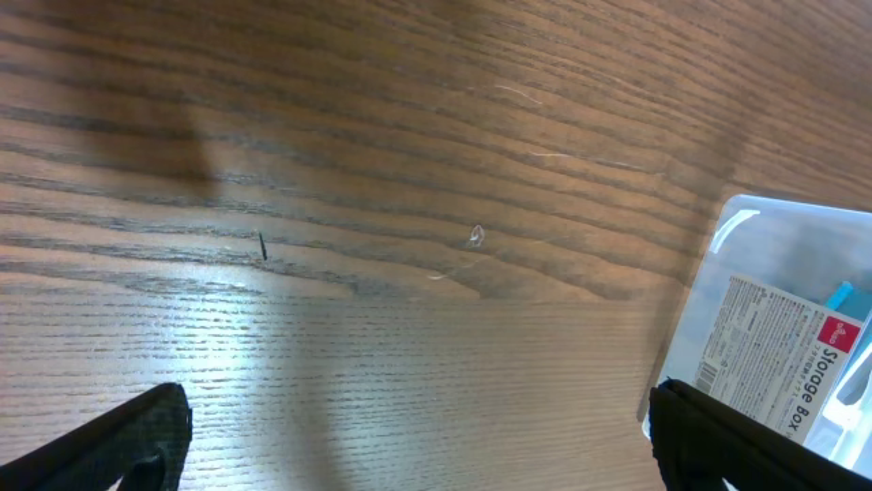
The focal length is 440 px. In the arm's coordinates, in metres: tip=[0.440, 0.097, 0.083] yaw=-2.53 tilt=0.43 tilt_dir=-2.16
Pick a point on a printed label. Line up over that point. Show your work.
Printed label: at (782, 341)
Spot straight below the gripper: (344, 264)
Offset right in the image ≈ 0.193 m
Offset up in the image ≈ -0.042 m
Image right, in the arm's axes = (cos(yaw), sin(yaw)) = (cos(-2.53), sin(-2.53)) = (-0.819, -0.574)
Image up, in the arm's axes = (-sin(yaw), cos(yaw)) = (0.574, -0.819)
Move = offset right × image right + offset up × image up = 0.193 × (-0.819, -0.574) + (-0.042) × (0.574, -0.819) = (-0.182, -0.076) m
Goal = tip + move = (0.440, 0.097) + (-0.182, -0.076) = (0.258, 0.021) m
Length of the move = √((-0.182)² + (-0.076)²) = 0.197 m
Lined up before the move (within 0.02 m)? 0.197 ≥ 0.02, so no
